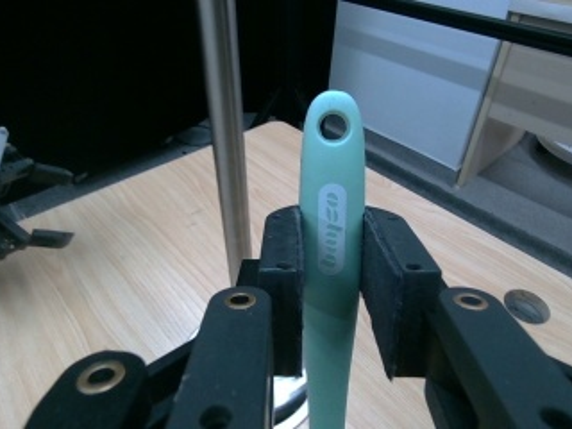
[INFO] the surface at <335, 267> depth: 103 millimetres.
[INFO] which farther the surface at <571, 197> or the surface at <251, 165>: The surface at <571, 197>.
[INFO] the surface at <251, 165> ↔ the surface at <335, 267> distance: 573 millimetres.
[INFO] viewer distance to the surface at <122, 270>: 492 millimetres.
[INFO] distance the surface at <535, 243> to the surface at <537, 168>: 545 millimetres.
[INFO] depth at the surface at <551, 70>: 1195 millimetres.
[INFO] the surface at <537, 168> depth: 1749 millimetres.
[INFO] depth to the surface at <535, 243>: 1384 millimetres.
